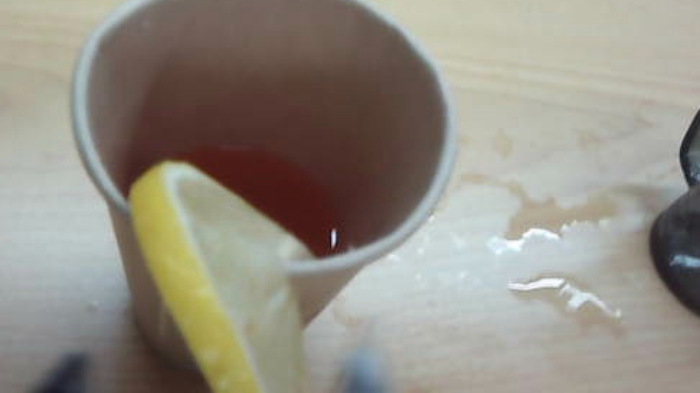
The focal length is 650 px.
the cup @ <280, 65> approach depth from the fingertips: 88 millimetres
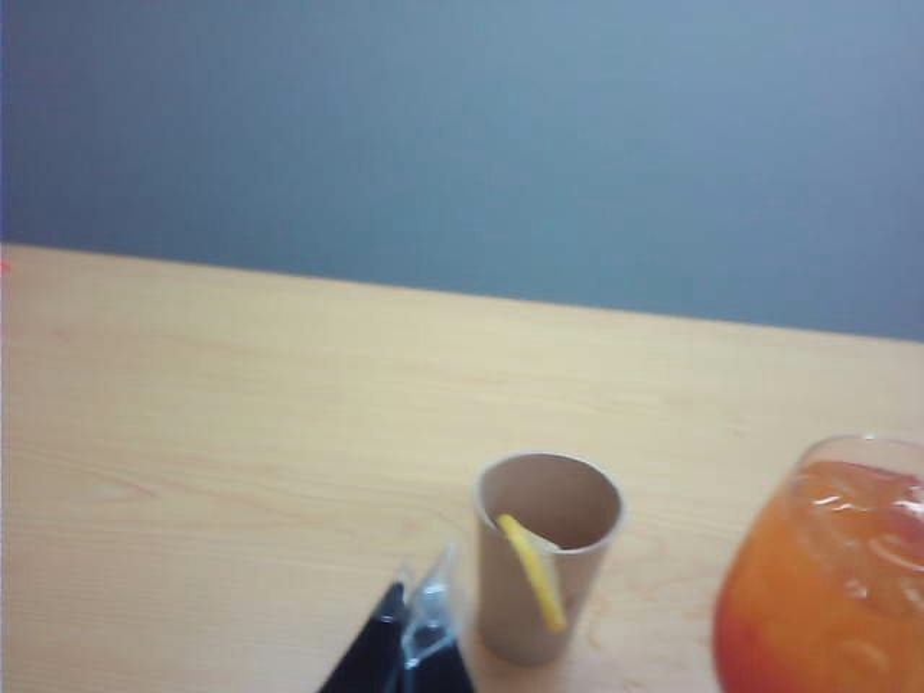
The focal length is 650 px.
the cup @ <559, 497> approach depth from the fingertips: 212 millimetres
